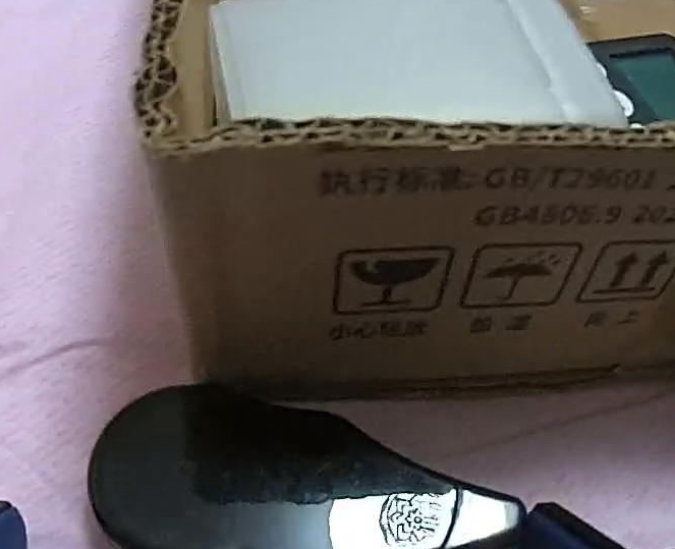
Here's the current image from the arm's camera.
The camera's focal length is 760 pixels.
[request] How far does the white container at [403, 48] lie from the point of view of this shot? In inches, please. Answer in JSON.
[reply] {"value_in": 6.1}
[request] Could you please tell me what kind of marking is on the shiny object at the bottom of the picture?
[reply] It has a rounded, ornate emblem in dark lines on its bright, reflective part.
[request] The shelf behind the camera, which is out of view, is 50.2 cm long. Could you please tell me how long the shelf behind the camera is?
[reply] The shelf is 50.2 cm long.
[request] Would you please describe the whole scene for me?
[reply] An open cardboard box with printed text and handling symbols stands on a pink cloth, holding a whitish translucent item and part of a dark object with a green panel. In front of it is a glossy black, rounded object with a bright reflective area. Small parts of dark blue objects show along the bottom edge.
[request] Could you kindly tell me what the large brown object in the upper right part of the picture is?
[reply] It is an open cardboard box.
